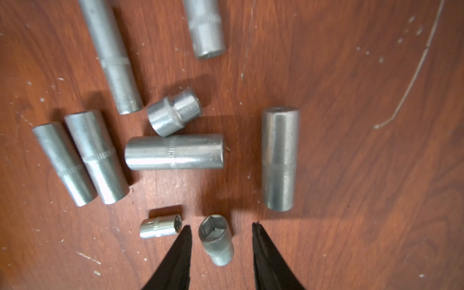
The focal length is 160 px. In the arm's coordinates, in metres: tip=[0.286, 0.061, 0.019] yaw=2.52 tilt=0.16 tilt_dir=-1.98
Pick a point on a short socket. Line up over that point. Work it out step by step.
Short socket: at (217, 240)
Where the gripper would land: (226, 235)
Offset right in the image ≈ -0.005 m
Offset up in the image ≈ 0.004 m
Image right, in the arm's axes = (cos(yaw), sin(yaw)) = (cos(2.52), sin(2.52)) = (-0.813, 0.582)
Image up, in the arm's axes = (-sin(yaw), cos(yaw)) = (-0.582, -0.813)
Move = offset right · image right + offset up · image up = -0.005 · (-0.813, 0.582) + 0.004 · (-0.582, -0.813) = (0.002, -0.006) m
Target = tip + move = (0.286, 0.061) + (0.002, -0.006) = (0.288, 0.055) m
Length of the move = √(0.002² + (-0.006)²) = 0.006 m
Already lined up (within 0.02 m)? 0.006 < 0.02, so yes
